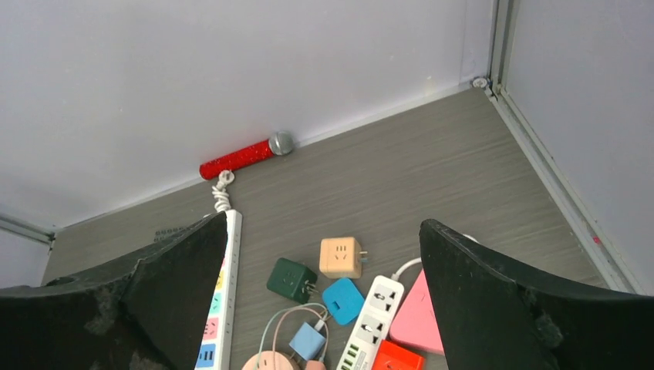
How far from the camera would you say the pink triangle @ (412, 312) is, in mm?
roughly 469 millimeters
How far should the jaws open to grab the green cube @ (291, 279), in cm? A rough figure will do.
roughly 8 centimeters
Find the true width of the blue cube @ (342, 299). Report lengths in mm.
roughly 59 millimeters
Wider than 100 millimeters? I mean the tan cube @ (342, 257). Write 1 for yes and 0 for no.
0
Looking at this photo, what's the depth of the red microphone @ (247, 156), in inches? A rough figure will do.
roughly 29 inches
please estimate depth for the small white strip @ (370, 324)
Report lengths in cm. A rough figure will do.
roughly 49 centimeters
